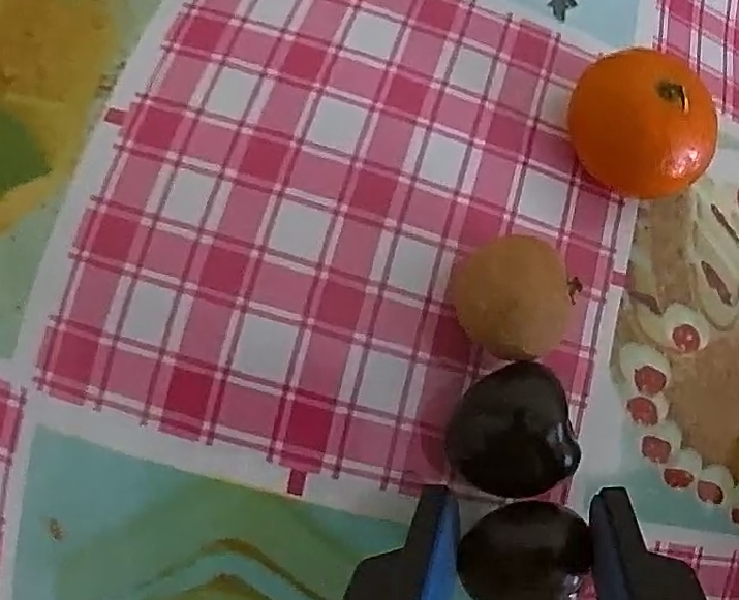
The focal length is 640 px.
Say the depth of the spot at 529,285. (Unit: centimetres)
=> 12.4
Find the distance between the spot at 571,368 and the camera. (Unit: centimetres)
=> 14.5
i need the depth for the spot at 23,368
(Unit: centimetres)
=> 12.5
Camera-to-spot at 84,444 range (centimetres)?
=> 12.4
